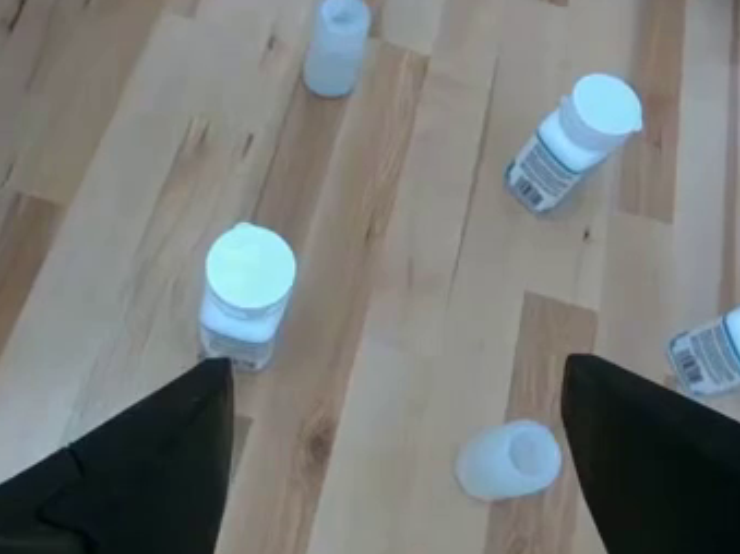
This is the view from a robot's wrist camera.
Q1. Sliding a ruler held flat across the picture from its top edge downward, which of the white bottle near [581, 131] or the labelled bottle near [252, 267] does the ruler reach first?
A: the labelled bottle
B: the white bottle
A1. B

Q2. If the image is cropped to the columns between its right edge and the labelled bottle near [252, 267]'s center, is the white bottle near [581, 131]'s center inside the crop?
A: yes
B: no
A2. A

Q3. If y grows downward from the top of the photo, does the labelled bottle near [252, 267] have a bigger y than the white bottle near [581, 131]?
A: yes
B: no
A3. A

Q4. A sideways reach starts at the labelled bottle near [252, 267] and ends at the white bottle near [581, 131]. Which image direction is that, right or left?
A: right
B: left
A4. A

